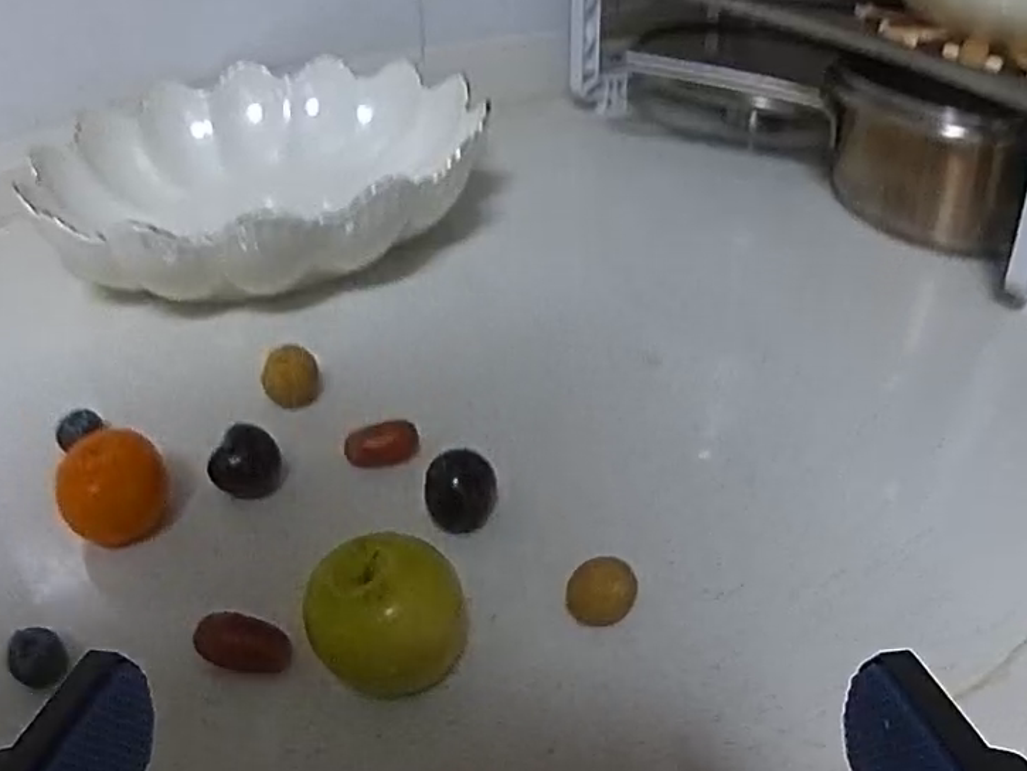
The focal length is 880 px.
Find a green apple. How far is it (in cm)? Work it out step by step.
Location: (387, 624)
Endpoints: (365, 536), (405, 695)
Apparent size = sqrt((405 - 365)**2 + (695 - 536)**2) = 164 px
True size ~ 4.7 cm
Distance = focal length * true size / apparent size = 880 * 4.7 / 164 = 25.2 cm
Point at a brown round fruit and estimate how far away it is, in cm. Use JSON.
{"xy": [599, 591], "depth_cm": 27.3}
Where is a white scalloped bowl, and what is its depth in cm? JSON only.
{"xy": [261, 182], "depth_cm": 57.1}
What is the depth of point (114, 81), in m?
0.563
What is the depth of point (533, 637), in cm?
27.8
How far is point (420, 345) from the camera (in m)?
0.417
